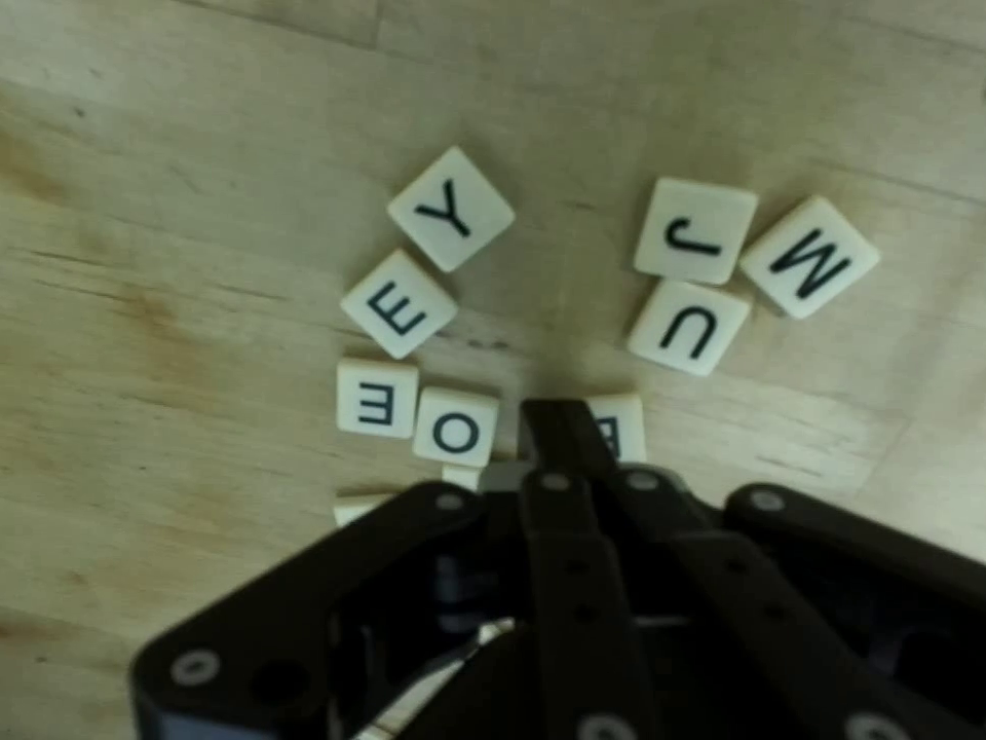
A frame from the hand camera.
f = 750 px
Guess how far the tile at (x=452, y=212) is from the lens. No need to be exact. About 15 centimeters from the camera.
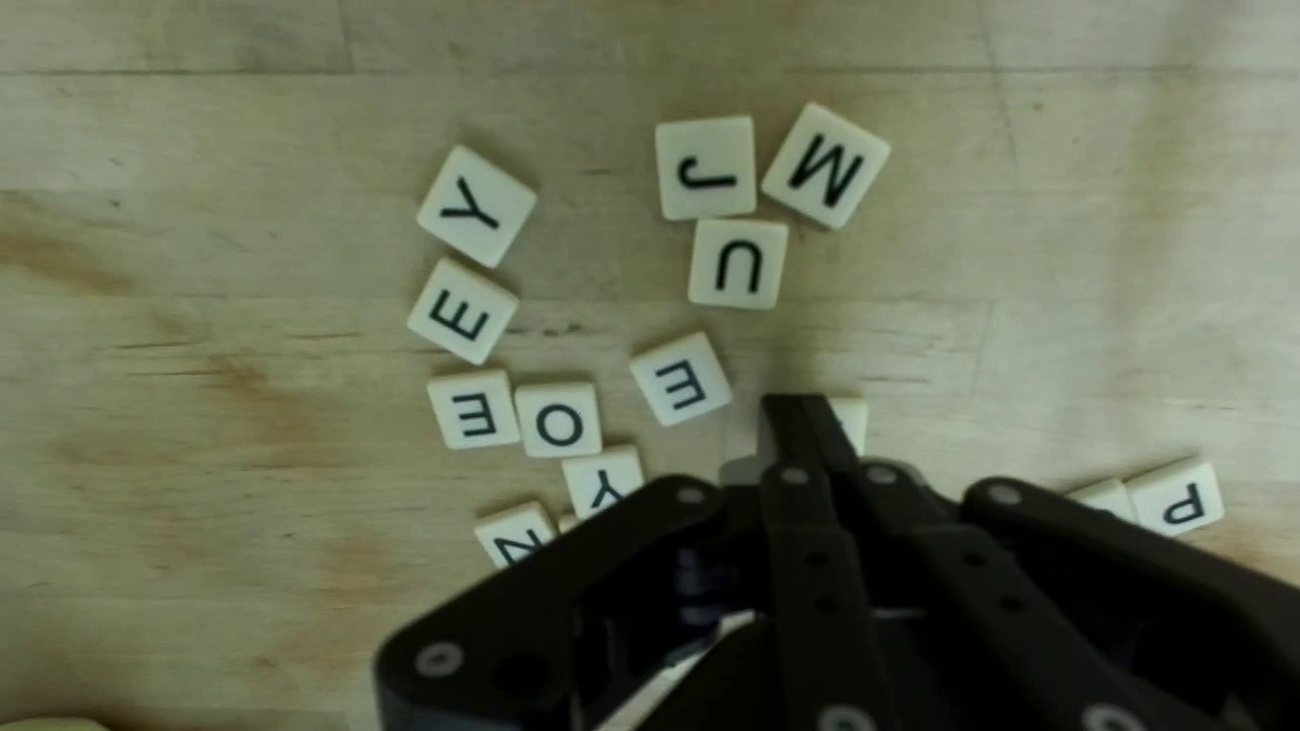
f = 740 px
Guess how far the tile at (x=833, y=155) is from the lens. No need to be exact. About 14 centimeters from the camera.
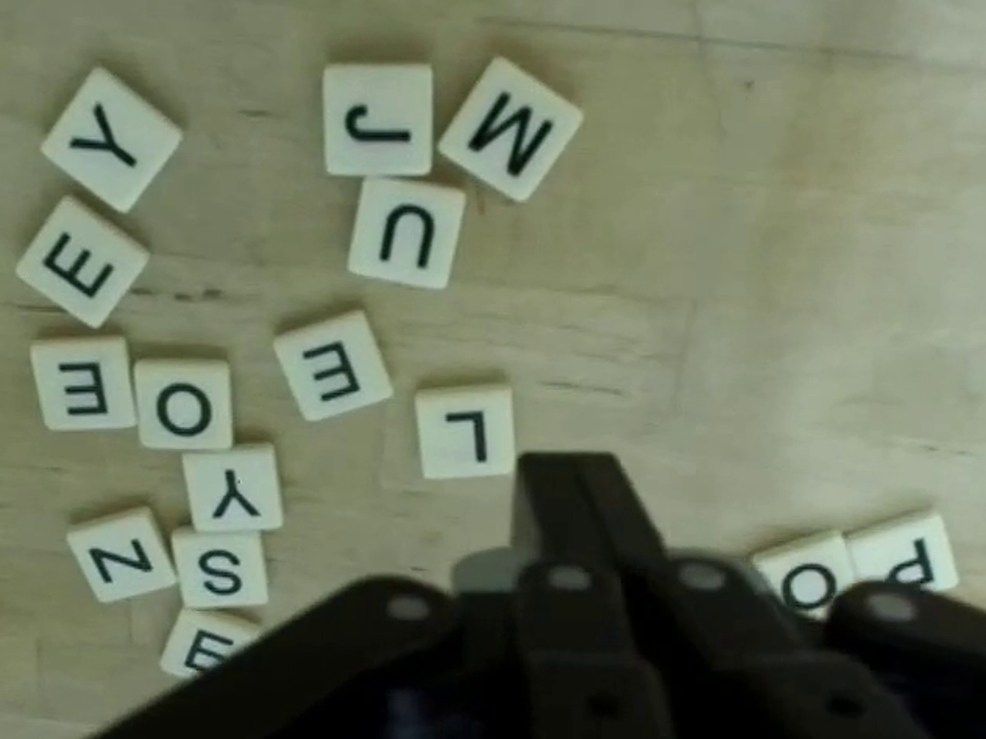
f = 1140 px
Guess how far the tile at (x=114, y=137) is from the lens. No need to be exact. About 20 centimeters from the camera.
